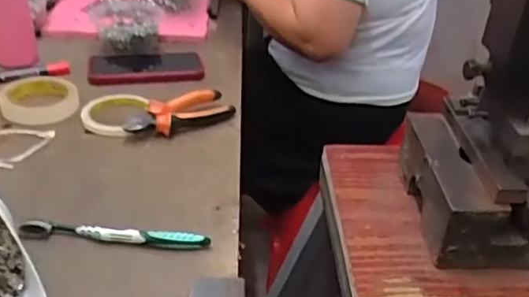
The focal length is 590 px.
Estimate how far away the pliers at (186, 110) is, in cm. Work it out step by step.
Opposite edges: (125, 131), (234, 106)
Real size parallel to the image plane ≈ 14.6 cm
Size in the image = sqrt((234 - 125)^2 + (131 - 106)^2) = 112 px
Distance = focal length * real size / size in the image = 590 * 14.6 / 112 = 76.9 cm
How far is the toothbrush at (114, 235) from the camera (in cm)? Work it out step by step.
Opposite edges: (18, 229), (211, 243)
Real size parallel to the image plane ≈ 19.1 cm
Size in the image = sqrt((211 - 18)^2 + (243 - 229)^2) = 194 px
Distance = focal length * real size / size in the image = 590 * 19.1 / 194 = 58.1 cm
